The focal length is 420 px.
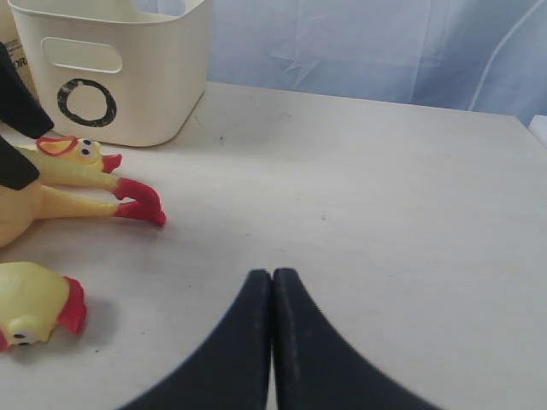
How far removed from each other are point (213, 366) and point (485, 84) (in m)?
0.83

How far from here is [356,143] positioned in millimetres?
552

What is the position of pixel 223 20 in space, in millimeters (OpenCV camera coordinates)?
(-86, -295, 749)

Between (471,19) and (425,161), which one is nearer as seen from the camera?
(425,161)

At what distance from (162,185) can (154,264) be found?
11.2 centimetres

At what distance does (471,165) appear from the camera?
0.53 metres

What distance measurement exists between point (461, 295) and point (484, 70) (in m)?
0.54

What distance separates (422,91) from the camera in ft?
2.54

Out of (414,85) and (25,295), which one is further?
(414,85)

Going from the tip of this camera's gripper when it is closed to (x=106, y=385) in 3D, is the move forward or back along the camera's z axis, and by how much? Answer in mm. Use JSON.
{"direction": "forward", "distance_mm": 145}

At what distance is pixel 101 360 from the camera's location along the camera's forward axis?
279 millimetres

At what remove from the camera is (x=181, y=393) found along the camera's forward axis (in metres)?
0.06

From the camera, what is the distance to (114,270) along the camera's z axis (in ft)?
1.12

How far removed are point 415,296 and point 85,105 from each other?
0.38m

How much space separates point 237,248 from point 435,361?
178 millimetres

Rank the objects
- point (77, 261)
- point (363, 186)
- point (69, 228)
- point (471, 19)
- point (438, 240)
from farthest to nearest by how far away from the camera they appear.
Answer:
point (471, 19) > point (363, 186) > point (438, 240) > point (69, 228) > point (77, 261)

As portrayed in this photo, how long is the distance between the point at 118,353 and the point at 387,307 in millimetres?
201

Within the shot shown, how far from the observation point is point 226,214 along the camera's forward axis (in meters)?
0.41

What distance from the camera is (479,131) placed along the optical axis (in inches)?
24.19

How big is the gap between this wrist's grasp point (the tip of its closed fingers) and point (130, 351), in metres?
0.20

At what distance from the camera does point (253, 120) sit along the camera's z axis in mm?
581

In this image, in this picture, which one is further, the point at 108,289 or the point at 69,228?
the point at 69,228

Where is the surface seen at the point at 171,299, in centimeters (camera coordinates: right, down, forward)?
(-7.7, 8.5, 32.2)

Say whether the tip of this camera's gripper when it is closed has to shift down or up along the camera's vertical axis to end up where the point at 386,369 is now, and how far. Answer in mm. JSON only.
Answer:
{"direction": "down", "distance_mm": 93}

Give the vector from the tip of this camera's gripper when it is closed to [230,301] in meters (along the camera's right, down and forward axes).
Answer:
(-0.032, 0.056, 0.205)

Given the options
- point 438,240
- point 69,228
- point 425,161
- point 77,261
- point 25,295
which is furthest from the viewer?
point 425,161

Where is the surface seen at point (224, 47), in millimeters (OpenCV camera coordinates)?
(-88, -257, 776)
